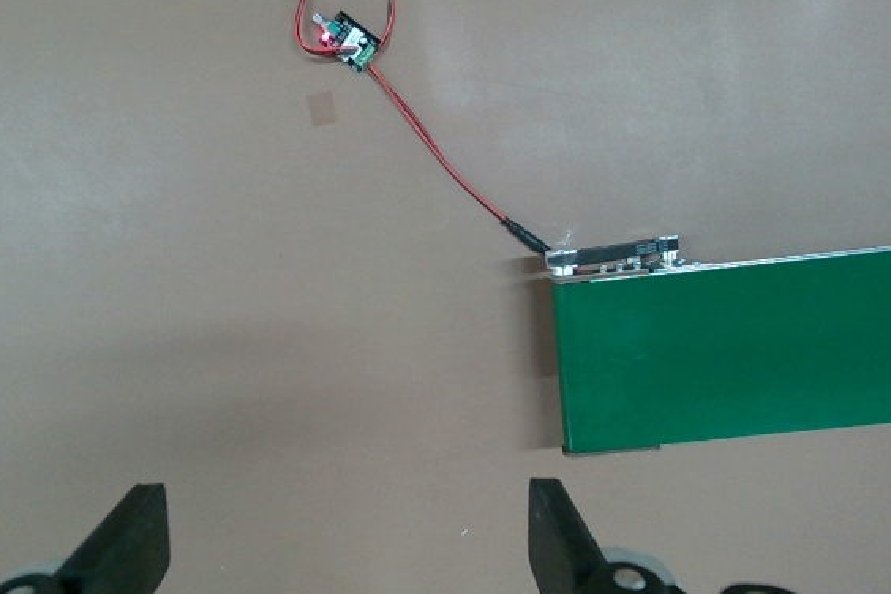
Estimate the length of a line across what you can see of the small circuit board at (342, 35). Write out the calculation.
Physical size ≈ 6.7 cm
Opposite edges: (316, 13), (370, 59)
Apparent size = √((370 − 316)² + (59 − 13)²) = 71 px
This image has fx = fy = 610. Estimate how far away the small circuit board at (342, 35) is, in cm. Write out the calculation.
Depth = focal length × physical size ÷ apparent size = 610 × 6.7 ÷ 71 = 57.6 cm
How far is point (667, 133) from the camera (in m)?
0.564
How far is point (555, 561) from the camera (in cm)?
12.5
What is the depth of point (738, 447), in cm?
59.0
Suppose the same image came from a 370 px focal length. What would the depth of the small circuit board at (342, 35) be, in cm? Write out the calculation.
Depth = focal length × physical size ÷ apparent size = 370 × 6.7 ÷ 71 = 34.9 cm
